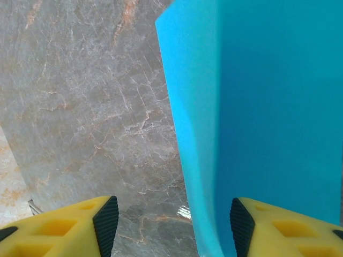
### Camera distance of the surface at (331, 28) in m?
0.082

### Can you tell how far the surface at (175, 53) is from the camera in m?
0.130

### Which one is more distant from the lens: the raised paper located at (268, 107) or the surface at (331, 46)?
raised paper located at (268, 107)

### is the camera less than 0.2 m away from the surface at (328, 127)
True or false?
true

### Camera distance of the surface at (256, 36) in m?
0.098

